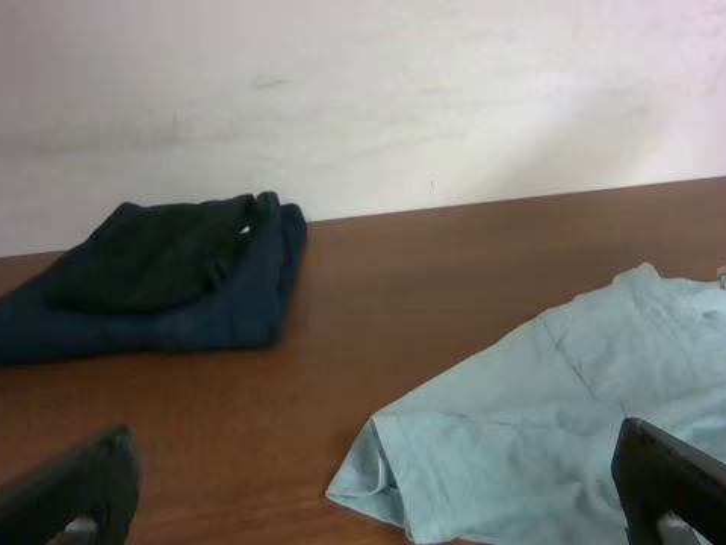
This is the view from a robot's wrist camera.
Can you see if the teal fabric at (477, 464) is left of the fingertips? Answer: no
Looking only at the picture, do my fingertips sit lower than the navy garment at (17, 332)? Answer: yes
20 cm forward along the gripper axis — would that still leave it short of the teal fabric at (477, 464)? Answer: no
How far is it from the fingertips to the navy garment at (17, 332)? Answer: 421 mm
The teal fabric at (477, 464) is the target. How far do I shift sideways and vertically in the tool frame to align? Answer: right by 59 mm, down by 159 mm
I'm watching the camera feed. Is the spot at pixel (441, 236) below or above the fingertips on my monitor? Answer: above
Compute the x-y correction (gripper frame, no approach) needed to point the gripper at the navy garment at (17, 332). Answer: left by 295 mm, down by 145 mm
